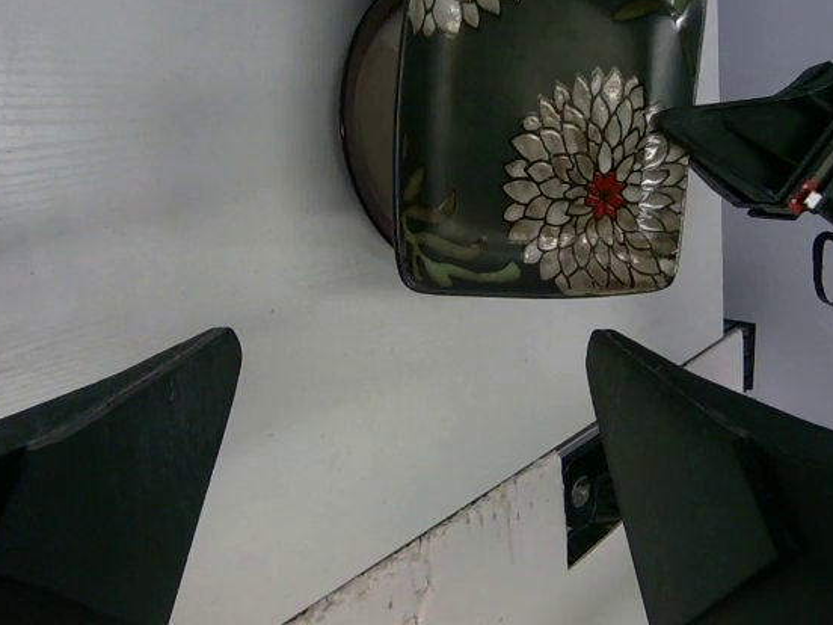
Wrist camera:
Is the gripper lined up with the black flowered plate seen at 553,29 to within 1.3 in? Nope.
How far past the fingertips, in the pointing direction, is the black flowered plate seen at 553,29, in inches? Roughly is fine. It's 8 in.
